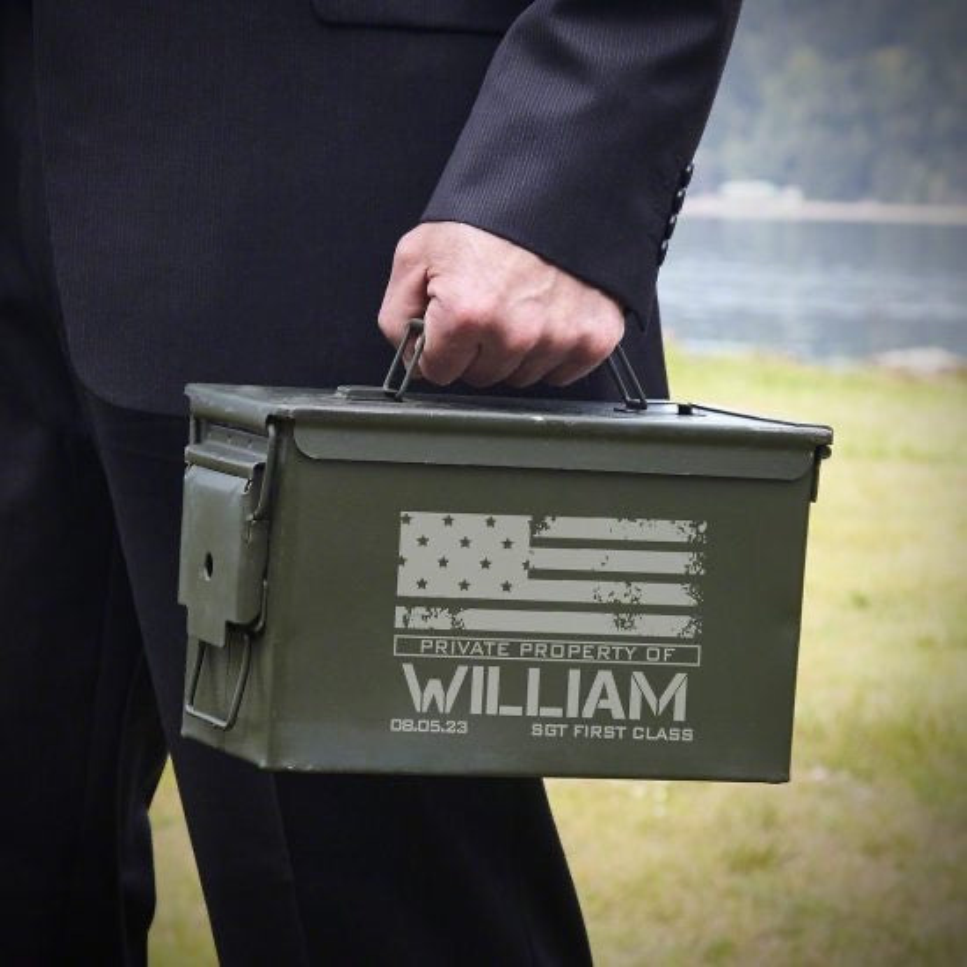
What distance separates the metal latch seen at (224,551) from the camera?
Maybe 1.85 metres.

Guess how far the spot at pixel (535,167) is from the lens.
Its depth is about 1.90 metres.

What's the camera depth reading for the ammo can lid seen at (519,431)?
Maybe 1.82 metres.

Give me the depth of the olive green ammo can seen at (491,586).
Roughly 1.84 metres from the viewpoint.

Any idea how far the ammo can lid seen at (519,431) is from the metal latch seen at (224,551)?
Close to 0.16 metres.

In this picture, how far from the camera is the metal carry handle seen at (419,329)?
Estimated at 1.90 metres.

